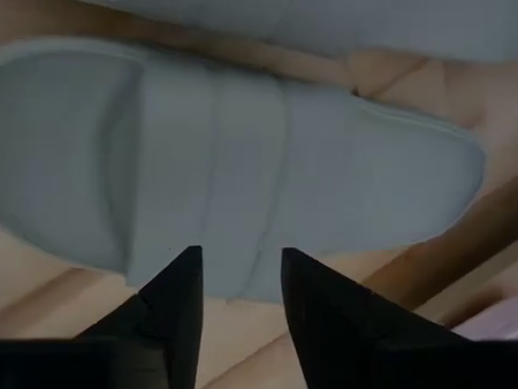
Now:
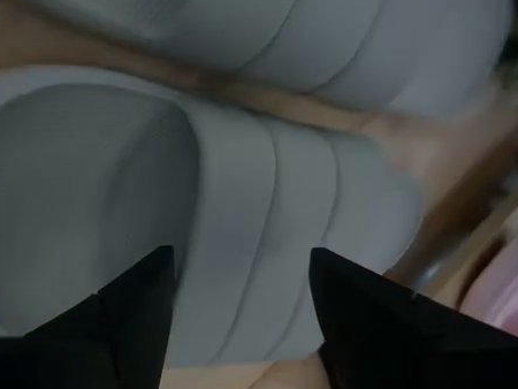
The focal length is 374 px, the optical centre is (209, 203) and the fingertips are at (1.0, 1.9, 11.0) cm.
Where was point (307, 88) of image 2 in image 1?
[265, 34]
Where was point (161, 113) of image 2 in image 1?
[133, 72]
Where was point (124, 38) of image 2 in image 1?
[89, 1]
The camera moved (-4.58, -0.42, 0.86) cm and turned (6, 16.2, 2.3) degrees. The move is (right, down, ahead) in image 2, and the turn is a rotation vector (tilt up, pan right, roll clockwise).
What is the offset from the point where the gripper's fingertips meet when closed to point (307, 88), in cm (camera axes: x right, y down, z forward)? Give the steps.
In image 1: (265, 34)
Lens distortion: small
Corrected for the turn = (265, 34) rotated by (-6, -16.2, -2.3) degrees = (153, 79)
Disparity in x = 153 − 307 = -154 px
Pixels from centre = 153 − 209 = -56 px
Depth = (focal length × move right − pixels from centre × move ahead) ÷ disparity = (374 × (-4.58) − (-56) × 0.86) ÷ (-154) = (-1712.92 − (-48.16)) ÷ (-154) = -1664.76 ÷ (-154) = 10.8 cm
Right of the camera = (x − centre x) × depth ÷ focal length = (307 − 209) × 10.8 ÷ 374 = 2.8 cm
Down from the camera = (y − centre y) × depth ÷ focal length = (88 − 203) × 10.8 ÷ 374 = -3.3 cm
Offset = (right, down, depth) − fingertips = (2.8, -3.3, 10.8) − (1.0, 1.9, 11.0) = (1.8, -5.2, -0.2) cm
Between the fingers? no
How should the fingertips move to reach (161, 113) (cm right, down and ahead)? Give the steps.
In image 1: (133, 72)
Lens distortion: small
Corrected for the turn = (133, 72) rotated by (-6, -16.2, -2.3) degrees = (12, 109)
Disparity in x = 12 − 161 = -149 px
Pixels from centre = 12 − 209 = -197 px
Depth = (focal length × move right − pixels from centre × move ahead) ÷ disparity = (374 × (-4.58) − (-197) × 0.86) ÷ (-149) = (-1712.92 − (-169.42)) ÷ (-149) = -1543.5 ÷ (-149) = 10.4 cm
Right of the camera = (x − centre x) × depth ÷ focal length = (161 − 209) × 10.4 ÷ 374 = -1.3 cm
Down from the camera = (y − centre y) × depth ÷ focal length = (113 − 203) × 10.4 ÷ 374 = -2.5 cm
Offset = (right, down, depth) − fingertips = (-1.3, -2.5, 10.4) − (1.0, 1.9, 11.0) = (-2.3, -4.4, -0.6) cm
Between the fingers? no
